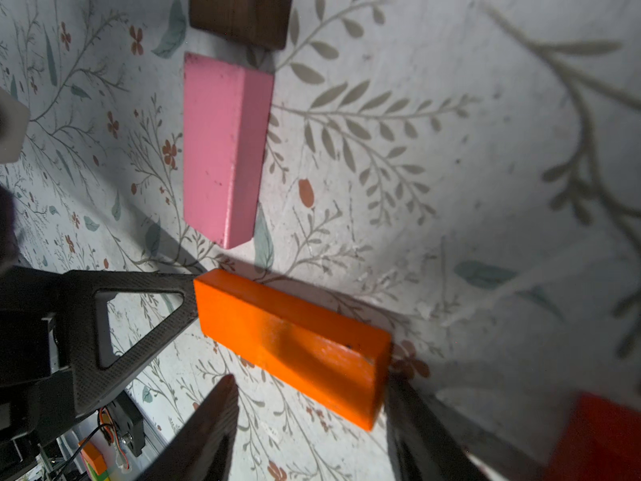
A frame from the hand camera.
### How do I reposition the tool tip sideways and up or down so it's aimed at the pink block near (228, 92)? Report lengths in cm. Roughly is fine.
left: 3cm, up: 9cm

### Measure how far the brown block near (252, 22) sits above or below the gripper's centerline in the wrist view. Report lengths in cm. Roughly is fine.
up: 10cm

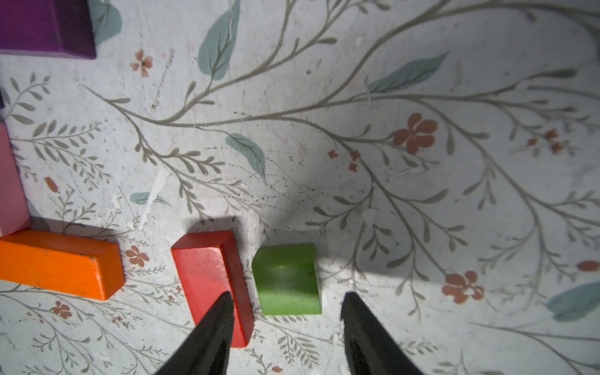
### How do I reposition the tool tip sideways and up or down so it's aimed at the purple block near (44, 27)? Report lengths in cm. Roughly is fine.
left: 10cm, up: 10cm

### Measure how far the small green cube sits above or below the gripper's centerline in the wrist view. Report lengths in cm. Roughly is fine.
up: 1cm

